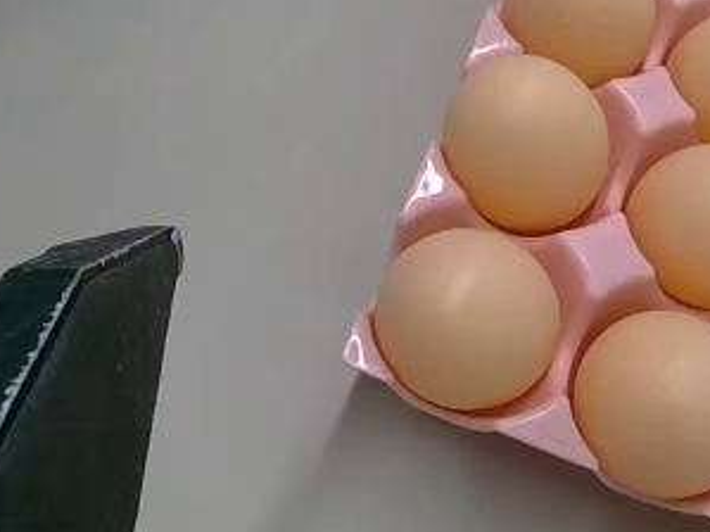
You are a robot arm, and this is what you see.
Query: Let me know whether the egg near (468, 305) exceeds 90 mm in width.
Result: nope
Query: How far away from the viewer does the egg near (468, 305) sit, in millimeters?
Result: In this image, the depth of the egg near (468, 305) is roughly 191 mm.
